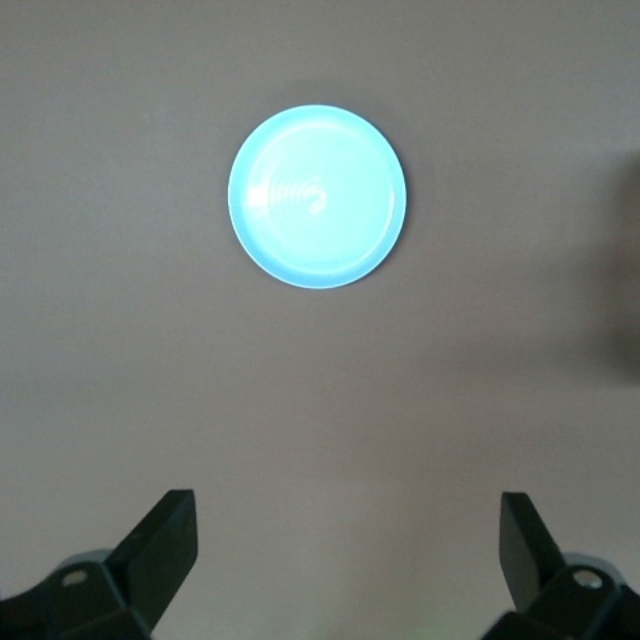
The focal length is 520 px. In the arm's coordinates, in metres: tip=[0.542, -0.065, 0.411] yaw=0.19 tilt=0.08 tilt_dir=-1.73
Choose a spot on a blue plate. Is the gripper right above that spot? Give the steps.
Blue plate: at (318, 186)
Where the gripper would land: (380, 321)
Gap right in the picture ≈ -0.063 m
Gap up in the picture ≈ 0.147 m
Picture right, in the arm's axes = (cos(yaw), sin(yaw)) = (cos(0.19), sin(0.19)) = (0.982, 0.189)
Picture up, in the arm's axes = (-sin(yaw), cos(yaw)) = (-0.189, 0.982)
Move = gap right * picture right + gap up * picture up = -0.063 * (0.982, 0.189) + 0.147 * (-0.189, 0.982) = (-0.090, 0.132) m
Goal = tip + move = (0.542, -0.065) + (-0.090, 0.132) = (0.452, 0.067) m
Length of the move = sqrt((-0.090)^2 + 0.132^2) = 0.160 m
Lined up (within 0.02 m)? 0.160 >= 0.02, so no
